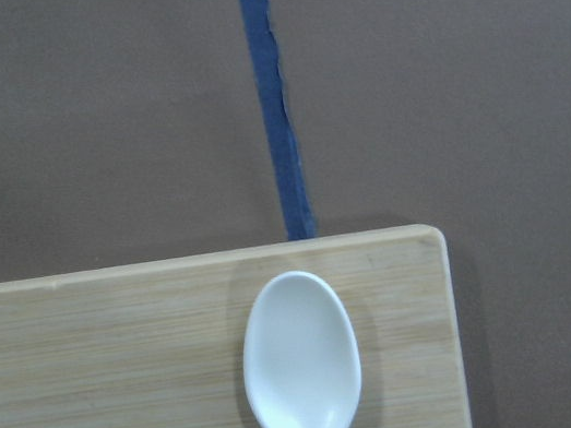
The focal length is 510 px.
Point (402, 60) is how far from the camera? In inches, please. About 6.6 in.
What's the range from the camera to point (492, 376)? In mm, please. Around 169 mm.
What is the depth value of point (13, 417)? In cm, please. Roughly 15.1 cm.
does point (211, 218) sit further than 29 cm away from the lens nope
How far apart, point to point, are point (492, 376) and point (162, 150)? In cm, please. That's roughly 13.2 cm.
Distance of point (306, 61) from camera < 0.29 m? yep
